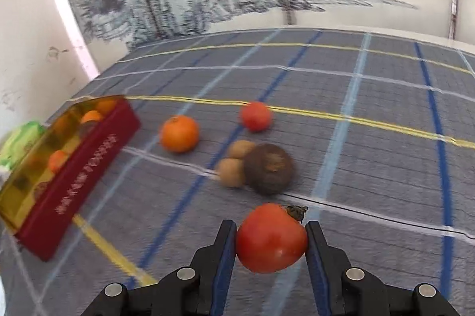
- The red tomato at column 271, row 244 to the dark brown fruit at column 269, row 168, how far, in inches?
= 3.4
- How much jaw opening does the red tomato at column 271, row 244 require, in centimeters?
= 3.1
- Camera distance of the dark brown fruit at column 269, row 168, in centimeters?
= 18.0
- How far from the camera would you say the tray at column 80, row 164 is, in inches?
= 8.5
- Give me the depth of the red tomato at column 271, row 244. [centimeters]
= 9.7
